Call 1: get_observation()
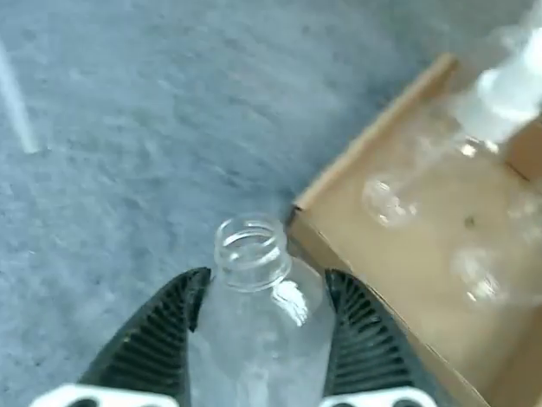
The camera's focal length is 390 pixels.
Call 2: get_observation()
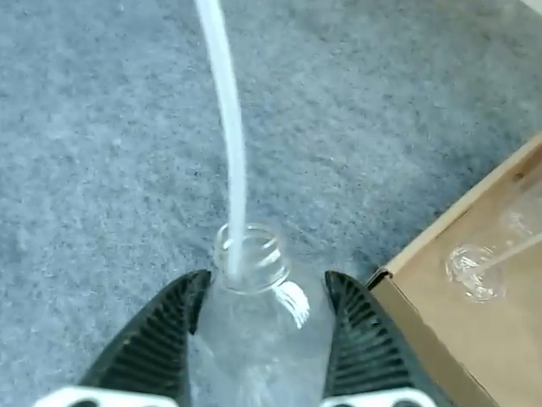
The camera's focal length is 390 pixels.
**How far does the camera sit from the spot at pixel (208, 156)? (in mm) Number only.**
245

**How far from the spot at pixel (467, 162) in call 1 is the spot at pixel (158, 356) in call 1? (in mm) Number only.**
246

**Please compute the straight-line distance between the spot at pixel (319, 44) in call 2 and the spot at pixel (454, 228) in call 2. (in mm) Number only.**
171

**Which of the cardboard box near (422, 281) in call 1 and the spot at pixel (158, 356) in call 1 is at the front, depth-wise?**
spot at pixel (158, 356) in call 1

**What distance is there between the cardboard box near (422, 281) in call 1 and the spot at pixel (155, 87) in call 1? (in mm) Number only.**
207

